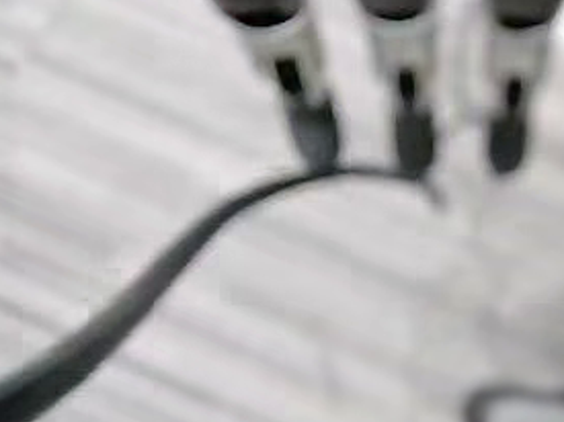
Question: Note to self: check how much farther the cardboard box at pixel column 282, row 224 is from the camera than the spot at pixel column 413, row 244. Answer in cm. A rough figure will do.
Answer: This photo doesn't show any cardboard box.

Question: Estimate how far from the lens the spot at pixel column 517, row 312 is. Answer in cm. A rough figure will do.
Answer: The spot at pixel column 517, row 312 has a depth from the camera of 52 centimeters.

